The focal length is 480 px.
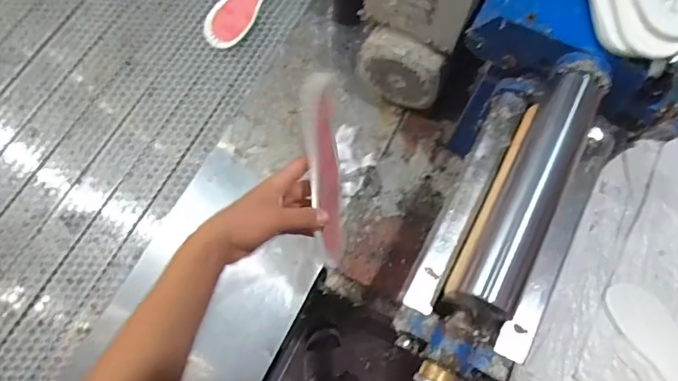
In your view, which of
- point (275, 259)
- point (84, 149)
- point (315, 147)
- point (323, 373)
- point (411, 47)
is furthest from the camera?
point (323, 373)

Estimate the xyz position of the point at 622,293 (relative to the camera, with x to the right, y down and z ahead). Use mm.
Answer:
(429, 155, 712)

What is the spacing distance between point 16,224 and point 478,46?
0.745 m

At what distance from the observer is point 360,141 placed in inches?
31.32

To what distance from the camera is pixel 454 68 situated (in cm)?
76.7

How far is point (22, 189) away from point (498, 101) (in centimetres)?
75.8

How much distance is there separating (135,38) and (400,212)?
572 millimetres

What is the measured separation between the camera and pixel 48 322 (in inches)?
29.06

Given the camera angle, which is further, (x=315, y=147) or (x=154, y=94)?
(x=154, y=94)

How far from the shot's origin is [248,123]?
0.806 m

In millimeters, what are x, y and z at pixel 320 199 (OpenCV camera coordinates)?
(-19, 9, 527)

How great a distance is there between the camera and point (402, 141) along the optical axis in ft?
2.613

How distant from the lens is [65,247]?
0.776 meters

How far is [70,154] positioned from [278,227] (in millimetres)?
523

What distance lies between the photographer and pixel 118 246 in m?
0.785

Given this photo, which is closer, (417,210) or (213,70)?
(417,210)

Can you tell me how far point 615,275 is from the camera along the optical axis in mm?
723

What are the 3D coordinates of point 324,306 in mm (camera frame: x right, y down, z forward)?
(-39, 331, 1388)

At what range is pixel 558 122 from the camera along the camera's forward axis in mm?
454

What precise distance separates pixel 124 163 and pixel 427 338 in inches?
24.00

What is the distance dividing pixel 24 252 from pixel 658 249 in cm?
98.8

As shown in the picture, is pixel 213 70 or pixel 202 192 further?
pixel 213 70

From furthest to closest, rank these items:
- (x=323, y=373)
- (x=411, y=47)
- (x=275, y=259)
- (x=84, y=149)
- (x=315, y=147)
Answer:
(x=323, y=373) > (x=84, y=149) > (x=275, y=259) > (x=411, y=47) > (x=315, y=147)
